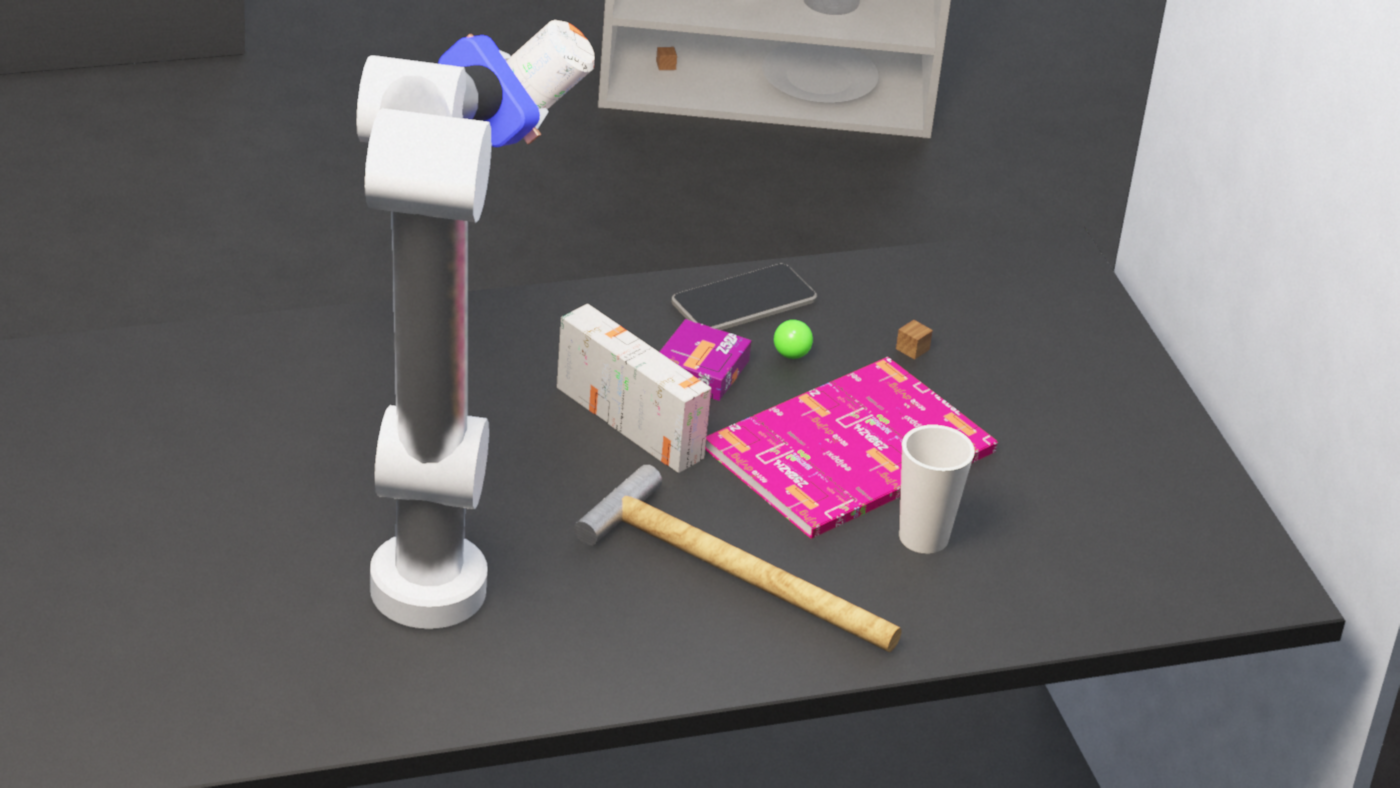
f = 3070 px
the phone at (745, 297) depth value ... 3.25 m
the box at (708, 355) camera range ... 3.13 m
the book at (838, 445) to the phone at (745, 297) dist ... 0.27 m
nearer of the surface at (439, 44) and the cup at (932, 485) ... the cup at (932, 485)
